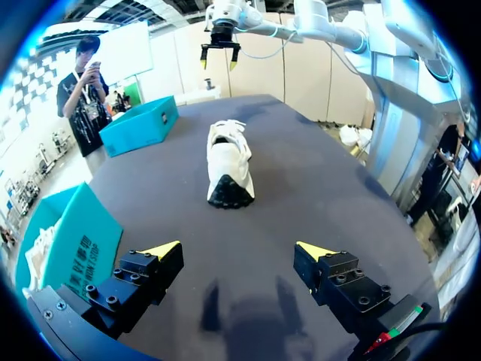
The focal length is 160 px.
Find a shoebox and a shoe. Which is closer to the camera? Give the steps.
Shoebox: at (146, 124), depth ≈ 50.9 cm
Shoe: at (231, 187), depth ≈ 26.1 cm
Compare the depths: 26.1 < 50.9
Closer: shoe
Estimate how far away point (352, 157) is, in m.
0.396
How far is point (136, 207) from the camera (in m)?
0.319
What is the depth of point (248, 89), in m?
2.070
